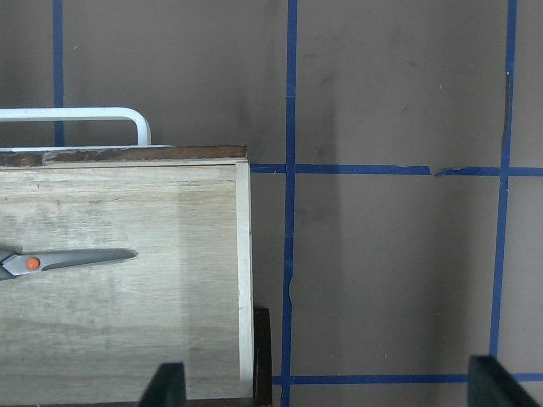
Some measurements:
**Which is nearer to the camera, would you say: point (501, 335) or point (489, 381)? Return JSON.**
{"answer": "point (489, 381)"}

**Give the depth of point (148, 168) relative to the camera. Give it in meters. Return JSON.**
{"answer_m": 0.354}

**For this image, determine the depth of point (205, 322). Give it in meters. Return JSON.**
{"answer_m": 0.397}

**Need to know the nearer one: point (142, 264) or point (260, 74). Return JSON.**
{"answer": "point (142, 264)"}

